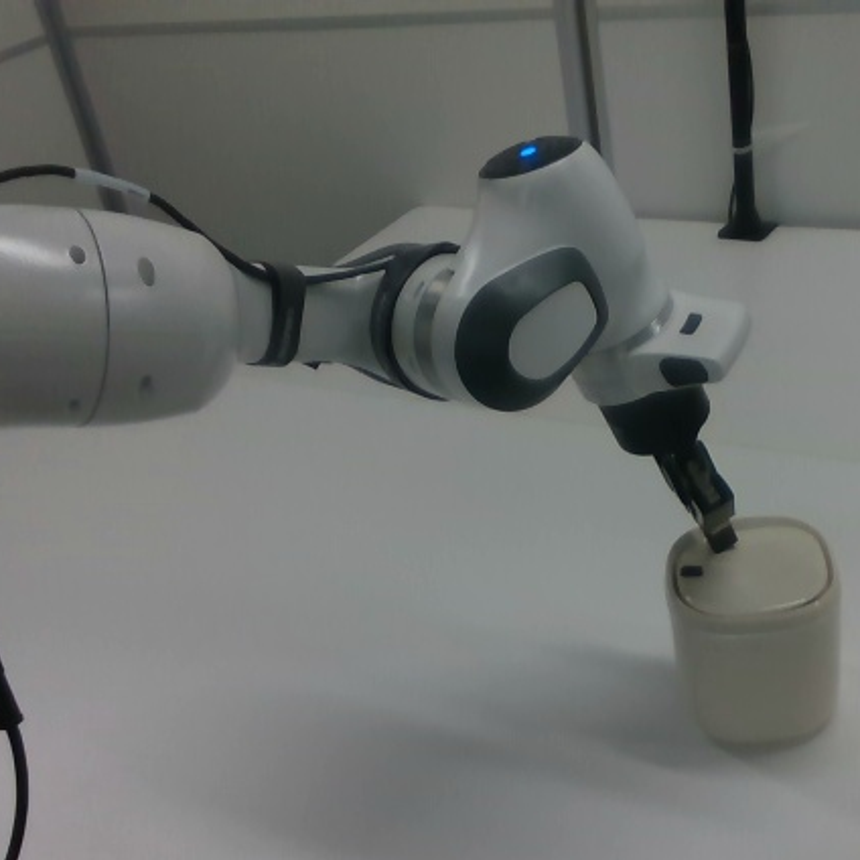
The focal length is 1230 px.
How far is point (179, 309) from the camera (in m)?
0.604
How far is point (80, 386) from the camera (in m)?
0.591
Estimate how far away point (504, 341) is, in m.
0.738
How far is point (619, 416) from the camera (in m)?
0.868
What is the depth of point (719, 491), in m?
0.881
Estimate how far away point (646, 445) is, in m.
0.878
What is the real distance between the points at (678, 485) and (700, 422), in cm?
5.9
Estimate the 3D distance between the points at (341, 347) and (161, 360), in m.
0.216
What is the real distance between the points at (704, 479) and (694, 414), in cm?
4.8
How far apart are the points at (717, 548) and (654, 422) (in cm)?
15.3
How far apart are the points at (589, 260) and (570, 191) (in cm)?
4.5
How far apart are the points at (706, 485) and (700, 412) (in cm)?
5.3
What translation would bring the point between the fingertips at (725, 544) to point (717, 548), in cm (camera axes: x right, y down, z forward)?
-0.8, 0.3, -1.0
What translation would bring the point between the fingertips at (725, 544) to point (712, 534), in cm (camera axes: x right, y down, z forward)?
-1.3, -0.9, -2.7
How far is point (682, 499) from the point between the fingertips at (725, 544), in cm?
7.6
